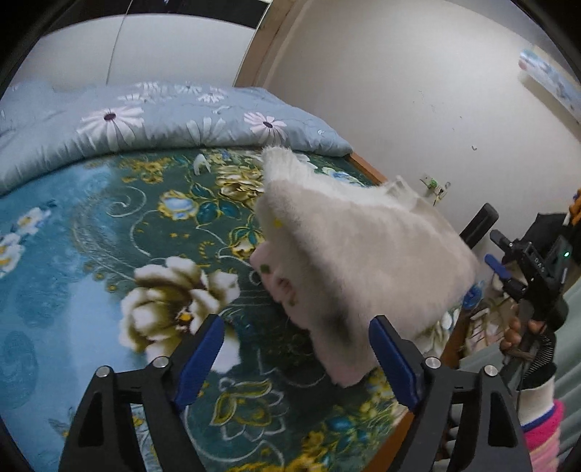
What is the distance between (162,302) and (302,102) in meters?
2.856

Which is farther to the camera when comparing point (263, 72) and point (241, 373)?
point (263, 72)

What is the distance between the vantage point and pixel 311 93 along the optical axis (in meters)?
2.166

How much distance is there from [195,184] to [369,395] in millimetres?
451

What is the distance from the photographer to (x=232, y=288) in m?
0.271

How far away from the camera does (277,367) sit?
0.222 meters

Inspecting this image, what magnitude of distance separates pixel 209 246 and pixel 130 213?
15.0cm

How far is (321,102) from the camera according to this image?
6.906 ft

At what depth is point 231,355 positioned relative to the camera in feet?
0.698

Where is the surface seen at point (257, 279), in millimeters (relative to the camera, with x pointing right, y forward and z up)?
(-49, 295, -33)

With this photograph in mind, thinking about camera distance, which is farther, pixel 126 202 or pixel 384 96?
pixel 384 96

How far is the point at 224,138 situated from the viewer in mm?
494

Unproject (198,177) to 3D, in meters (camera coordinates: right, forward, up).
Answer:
(-0.190, 0.396, 0.153)

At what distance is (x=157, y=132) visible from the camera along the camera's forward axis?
0.380m

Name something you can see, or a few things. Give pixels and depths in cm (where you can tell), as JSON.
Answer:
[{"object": "fluffy cream sweater", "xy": [356, 247], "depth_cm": 16.1}, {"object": "floral green bedspread", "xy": [109, 232], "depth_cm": 24.0}, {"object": "pink garment", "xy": [287, 286]}, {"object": "blue daisy-print quilt", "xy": [145, 123], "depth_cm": 35.7}]

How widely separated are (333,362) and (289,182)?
0.192 meters

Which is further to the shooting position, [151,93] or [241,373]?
[151,93]

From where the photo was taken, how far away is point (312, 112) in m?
2.243
